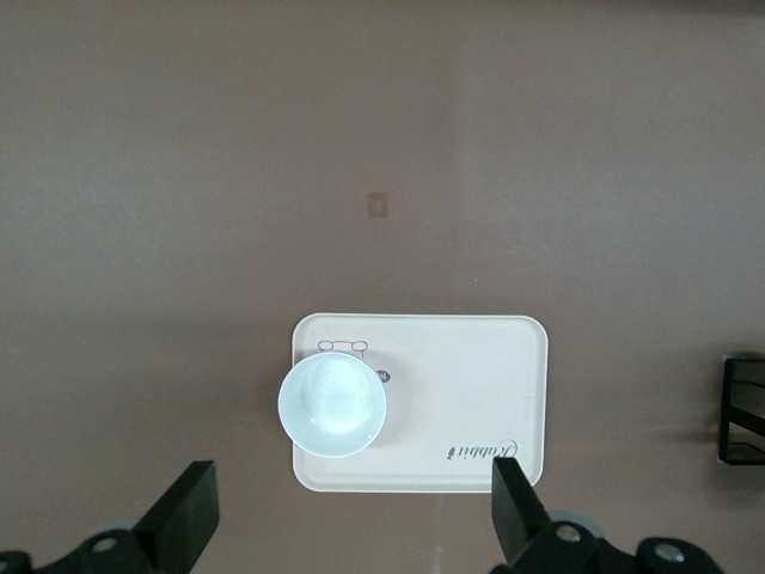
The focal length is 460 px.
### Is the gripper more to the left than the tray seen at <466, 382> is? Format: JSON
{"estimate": true}

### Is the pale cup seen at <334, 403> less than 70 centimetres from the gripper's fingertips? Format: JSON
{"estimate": true}

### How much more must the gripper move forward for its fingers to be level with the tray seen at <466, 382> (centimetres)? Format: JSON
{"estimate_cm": 39.5}

